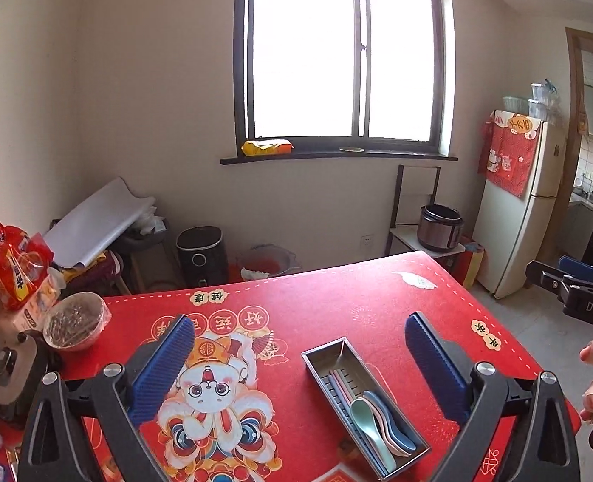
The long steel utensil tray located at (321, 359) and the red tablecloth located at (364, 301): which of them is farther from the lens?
The red tablecloth, by depth.
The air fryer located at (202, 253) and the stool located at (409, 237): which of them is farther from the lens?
The stool, by depth.
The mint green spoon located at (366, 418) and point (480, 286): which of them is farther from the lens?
Point (480, 286), by depth.
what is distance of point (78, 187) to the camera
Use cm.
It's roughly 94.5 cm from the lens.
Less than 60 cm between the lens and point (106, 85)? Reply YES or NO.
NO
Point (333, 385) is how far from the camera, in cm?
Its depth is about 43.0 cm.
